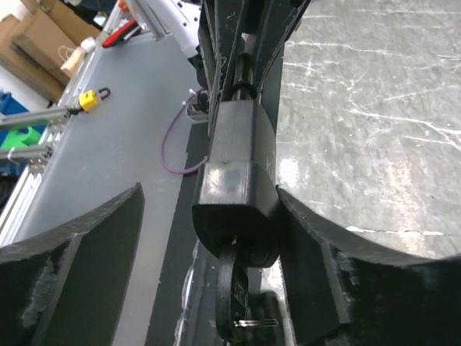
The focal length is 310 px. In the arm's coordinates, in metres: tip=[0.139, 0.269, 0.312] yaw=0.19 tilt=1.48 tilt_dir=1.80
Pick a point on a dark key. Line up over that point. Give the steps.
Dark key: at (231, 303)
Going straight down, the gripper lands at: (302, 298)
Error right in the picture: about 0.021 m, ignoring height (the point only appears left of the landing spot because of the viewpoint)
Error up in the picture: about -0.053 m
Picture right, in the arm's axes = (cos(yaw), sin(yaw)) = (cos(0.19), sin(0.19)) = (0.982, 0.189)
Picture up, in the arm's axes = (-sin(yaw), cos(yaw)) = (-0.189, 0.982)
Move = error right * picture right + error up * picture up = 0.021 * (0.982, 0.189) + (-0.053) * (-0.189, 0.982) = (0.031, -0.048) m
Target = tip + move = (0.139, 0.269) + (0.031, -0.048) = (0.170, 0.221) m
Length of the move = sqrt(0.031^2 + (-0.048)^2) = 0.057 m
Lined up before moving (within 0.02 m)? 0.057 >= 0.02, so no
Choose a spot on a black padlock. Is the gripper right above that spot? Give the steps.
Black padlock: at (236, 205)
Going straight down, the gripper lands at: (302, 298)
Error right in the picture: about 0.028 m, ignoring height (the point only appears left of the landing spot because of the viewpoint)
Error up in the picture: about -0.026 m, ignoring height (the point only appears above the landing spot because of the viewpoint)
Picture right, in the arm's axes = (cos(yaw), sin(yaw)) = (cos(0.19), sin(0.19)) = (0.982, 0.189)
Picture up, in the arm's axes = (-sin(yaw), cos(yaw)) = (-0.189, 0.982)
Move = error right * picture right + error up * picture up = 0.028 * (0.982, 0.189) + (-0.026) * (-0.189, 0.982) = (0.032, -0.020) m
Target = tip + move = (0.139, 0.269) + (0.032, -0.020) = (0.171, 0.249) m
Length of the move = sqrt(0.032^2 + (-0.020)^2) = 0.038 m
Lined up (within 0.02 m)? 0.038 >= 0.02, so no
